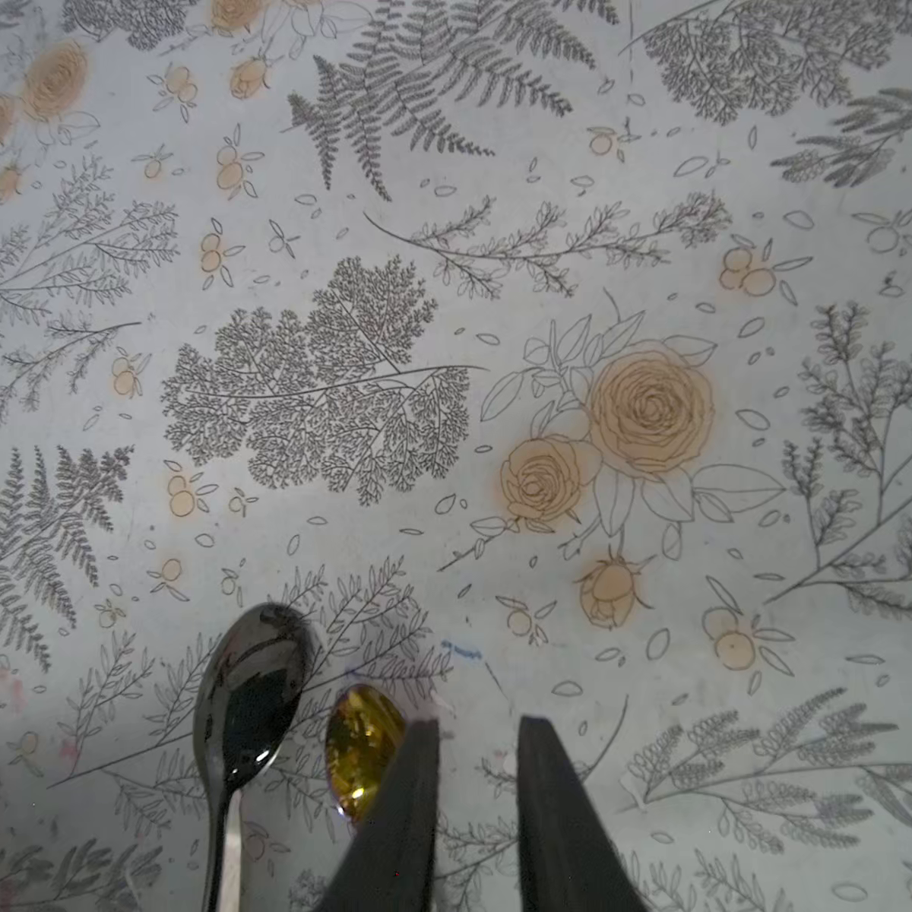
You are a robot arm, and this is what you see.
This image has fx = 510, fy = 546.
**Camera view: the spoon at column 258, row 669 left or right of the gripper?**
left

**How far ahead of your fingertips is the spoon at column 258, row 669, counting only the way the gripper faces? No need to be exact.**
about 6 centimetres

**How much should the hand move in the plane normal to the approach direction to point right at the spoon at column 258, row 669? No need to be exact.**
left 7 centimetres; down 5 centimetres

